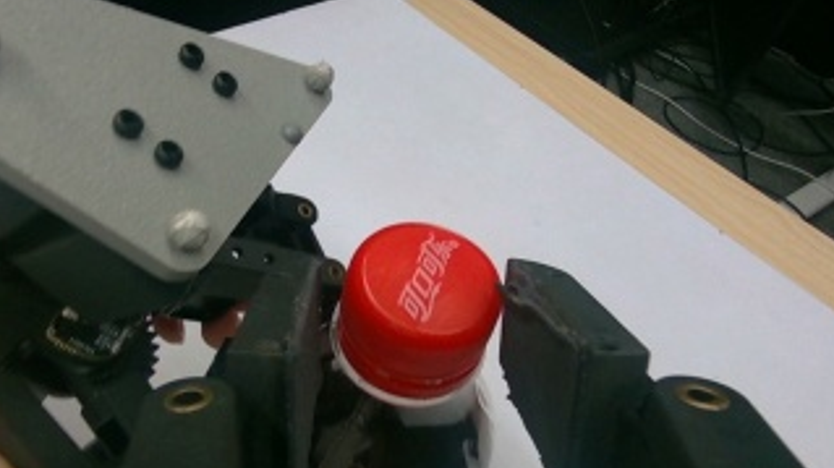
To fit around the red cap, the fingers should spread 1.1 inches.
Along the camera's viewing axis, the red cap is 4.0 inches out.
